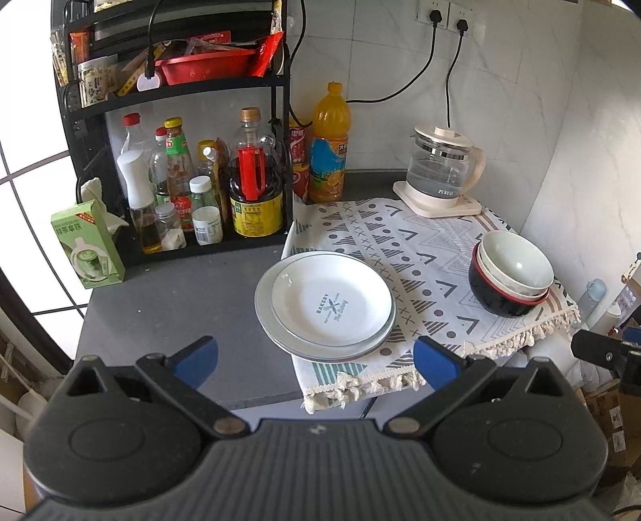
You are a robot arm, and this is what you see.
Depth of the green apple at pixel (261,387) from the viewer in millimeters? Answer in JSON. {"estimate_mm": null}
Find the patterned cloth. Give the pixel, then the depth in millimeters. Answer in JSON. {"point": [421, 256], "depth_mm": 574}
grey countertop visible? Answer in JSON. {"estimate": true}
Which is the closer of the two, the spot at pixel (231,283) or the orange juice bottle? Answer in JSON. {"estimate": "spot at pixel (231,283)"}
